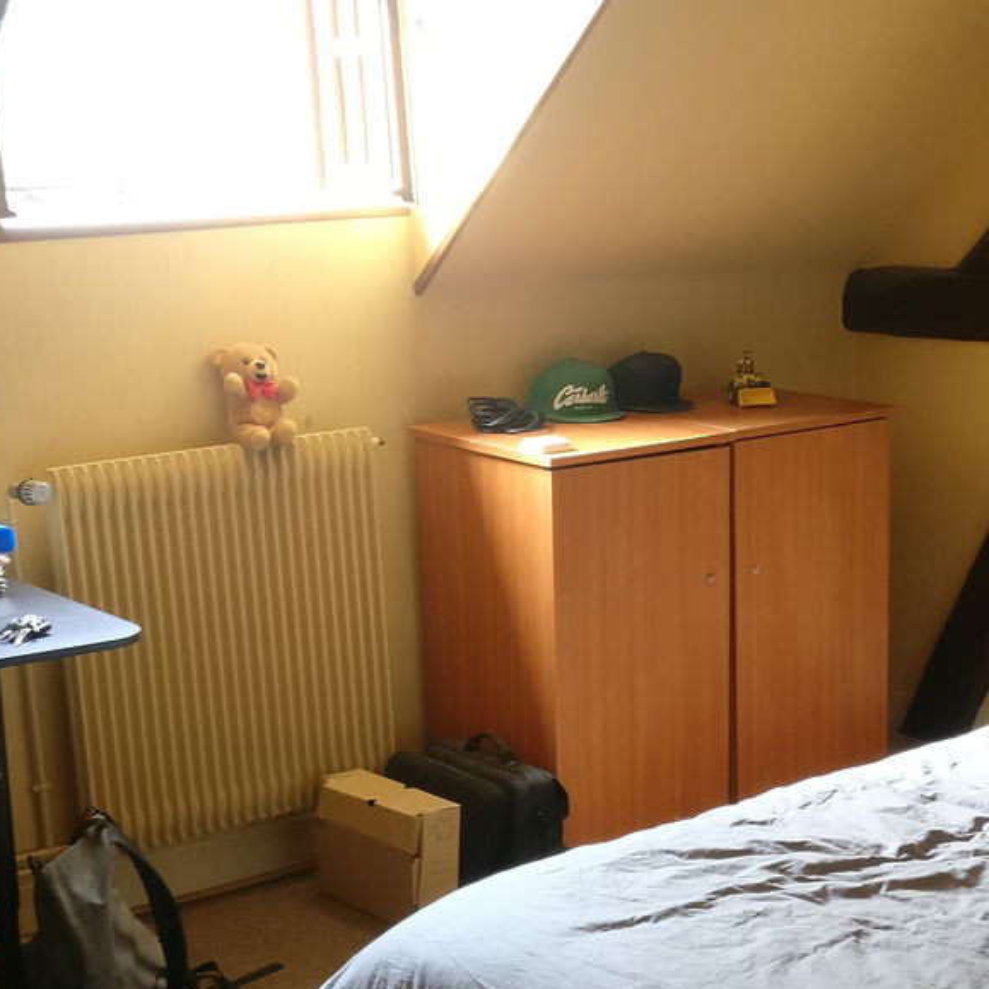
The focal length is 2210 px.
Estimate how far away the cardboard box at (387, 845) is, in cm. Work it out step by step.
Endpoints: (388, 777), (388, 921)
True span ≈ 29.9 cm
Span in the image = 921 - 777 = 144 px
Depth = focal length × true span / span in the image = 2210 × 29.9 / 144 = 458.9 cm
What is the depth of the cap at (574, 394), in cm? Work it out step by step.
Endpoints: (526, 402), (617, 402)
True span ≈ 20.2 cm
Span in the image = 617 - 526 = 91 px
Depth = focal length × true span / span in the image = 2210 × 20.2 / 91 = 490.6 cm
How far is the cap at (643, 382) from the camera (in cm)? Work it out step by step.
Endpoints: (609, 380), (683, 380)
True span ≈ 16.7 cm
Span in the image = 683 - 609 = 74 px
Depth = focal length × true span / span in the image = 2210 × 16.7 / 74 = 498.7 cm
